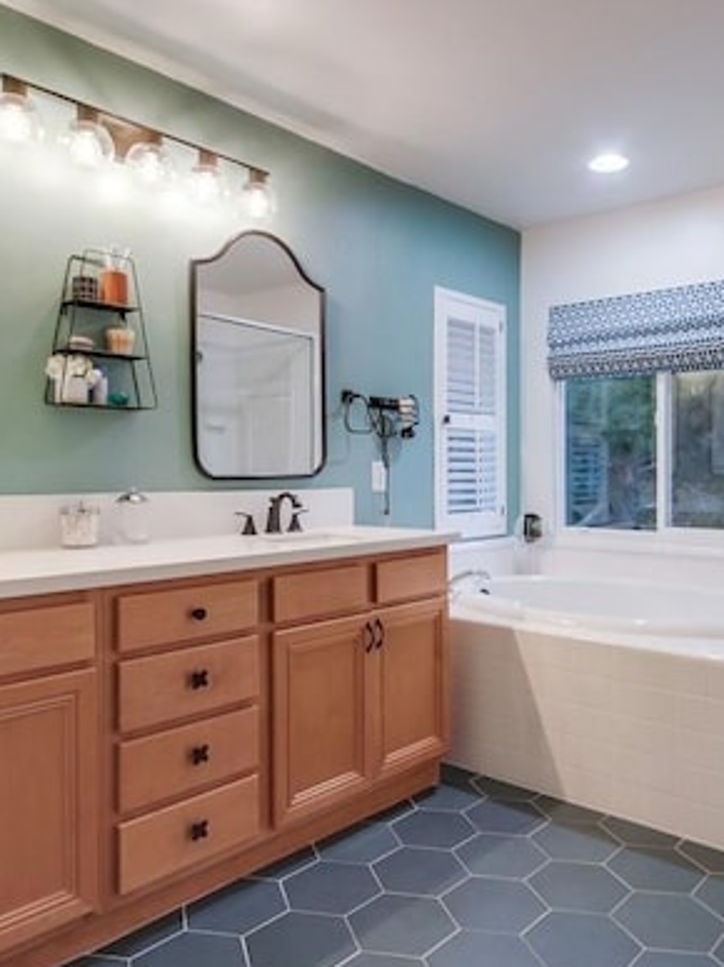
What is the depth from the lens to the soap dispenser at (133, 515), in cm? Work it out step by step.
Opposite edges: (132, 488), (132, 543)
True span parallel to the image plane ≈ 17.0 cm
Span in pixels = 543 − 488 = 55 px
Focal length ≈ 750 px
Distance = focal length × true span / span in pixels = 750 × 17.0 / 55 = 231.8 cm
